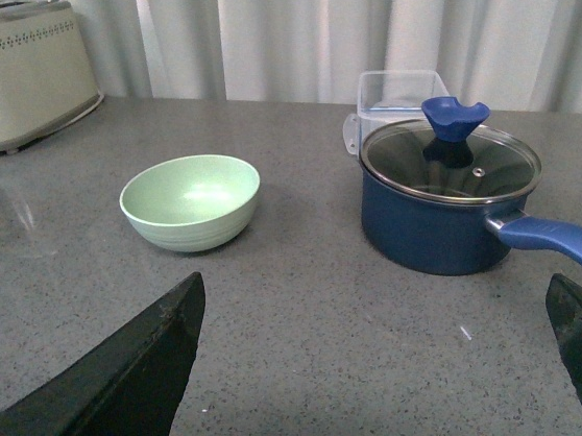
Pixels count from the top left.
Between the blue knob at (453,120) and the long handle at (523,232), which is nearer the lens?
The long handle, by the look of it.
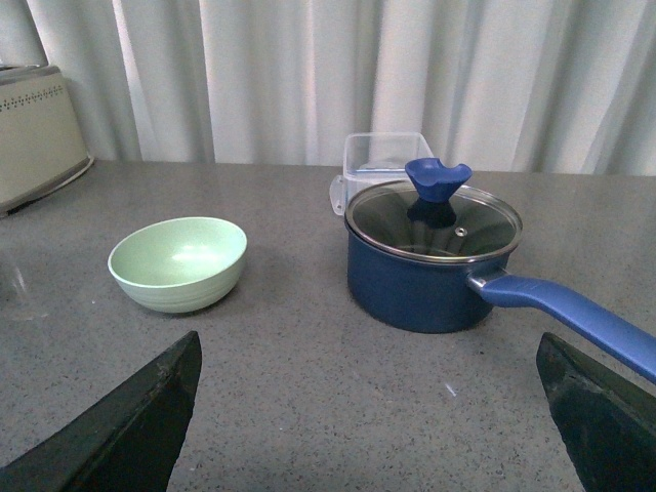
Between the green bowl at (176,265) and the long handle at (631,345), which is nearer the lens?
The long handle, by the look of it.
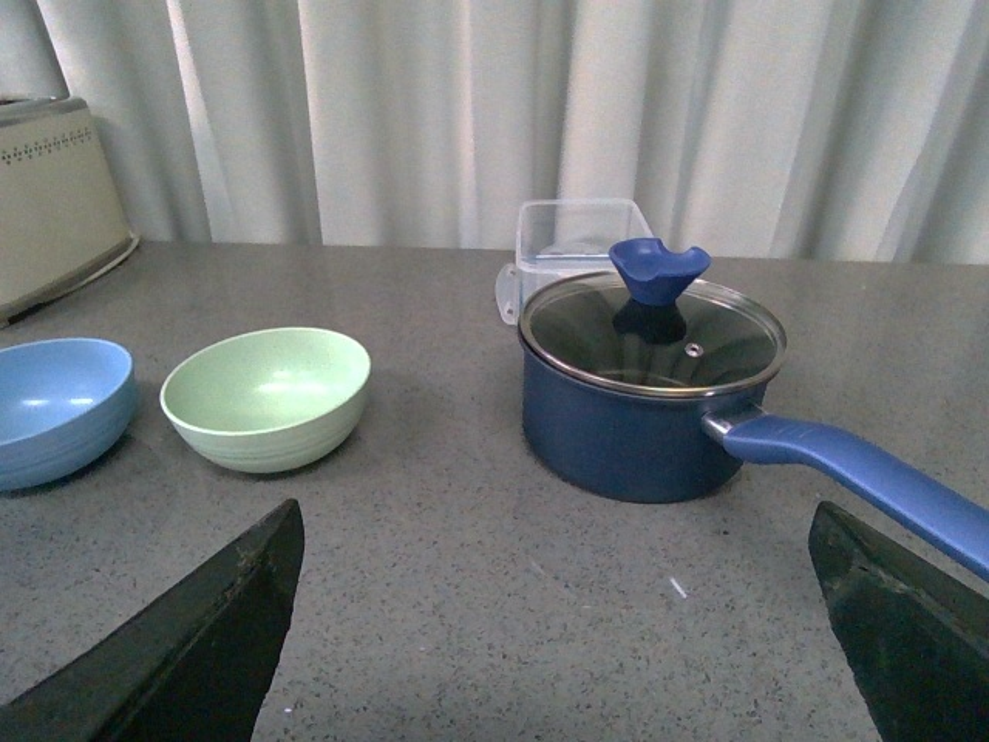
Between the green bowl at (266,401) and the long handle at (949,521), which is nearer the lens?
The long handle, by the look of it.
